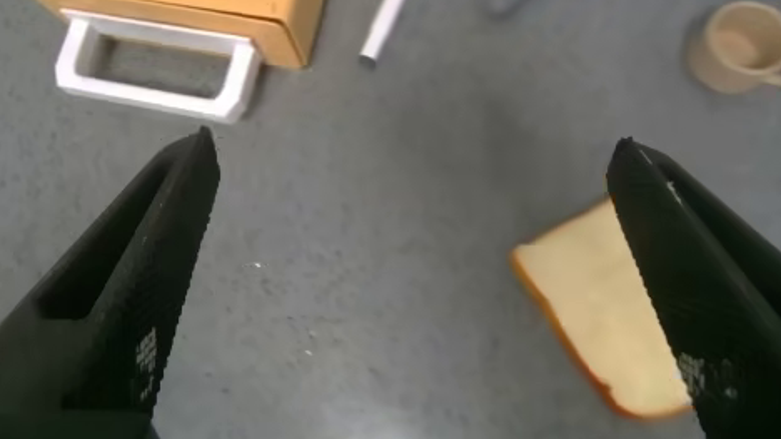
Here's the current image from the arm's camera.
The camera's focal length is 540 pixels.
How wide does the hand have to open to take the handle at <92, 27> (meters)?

0.06 m

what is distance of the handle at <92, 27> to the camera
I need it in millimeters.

405 mm

